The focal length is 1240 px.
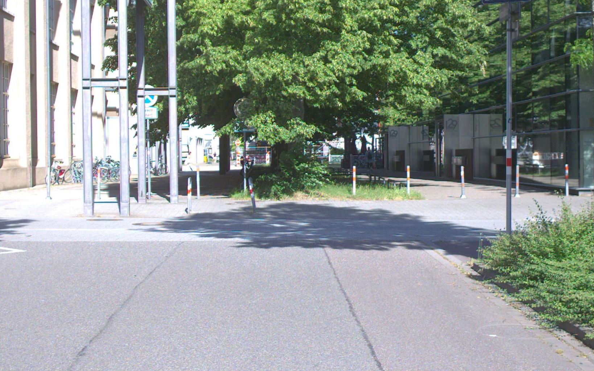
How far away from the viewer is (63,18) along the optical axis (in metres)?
59.1

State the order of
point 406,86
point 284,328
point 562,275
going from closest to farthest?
point 284,328 → point 562,275 → point 406,86

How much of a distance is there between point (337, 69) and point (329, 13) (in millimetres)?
1440

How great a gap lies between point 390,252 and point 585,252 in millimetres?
5030

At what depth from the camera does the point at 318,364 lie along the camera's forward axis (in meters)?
8.71

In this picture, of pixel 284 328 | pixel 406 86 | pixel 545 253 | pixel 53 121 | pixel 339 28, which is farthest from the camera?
pixel 53 121

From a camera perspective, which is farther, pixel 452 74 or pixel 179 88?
pixel 452 74

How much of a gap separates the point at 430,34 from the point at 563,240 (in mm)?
26518

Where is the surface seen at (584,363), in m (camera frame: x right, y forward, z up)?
(2.03, 8.83, -1.25)

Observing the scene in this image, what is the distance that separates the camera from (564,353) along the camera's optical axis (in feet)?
30.2

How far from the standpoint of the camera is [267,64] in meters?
31.6

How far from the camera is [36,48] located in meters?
47.3

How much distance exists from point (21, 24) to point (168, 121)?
28.5 ft

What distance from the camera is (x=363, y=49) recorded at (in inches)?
1266

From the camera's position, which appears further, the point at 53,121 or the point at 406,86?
the point at 53,121

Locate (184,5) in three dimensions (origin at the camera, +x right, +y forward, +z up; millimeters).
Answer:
(-3008, 33090, 4759)

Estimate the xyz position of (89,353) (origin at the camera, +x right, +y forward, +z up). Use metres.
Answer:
(-1.52, 9.11, -1.23)

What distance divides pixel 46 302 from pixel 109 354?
123 inches

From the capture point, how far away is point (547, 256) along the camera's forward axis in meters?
11.9

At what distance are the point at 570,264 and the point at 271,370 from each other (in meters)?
3.64

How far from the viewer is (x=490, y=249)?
17.0 meters

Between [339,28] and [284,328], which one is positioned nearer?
[284,328]

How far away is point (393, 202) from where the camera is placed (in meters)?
33.0
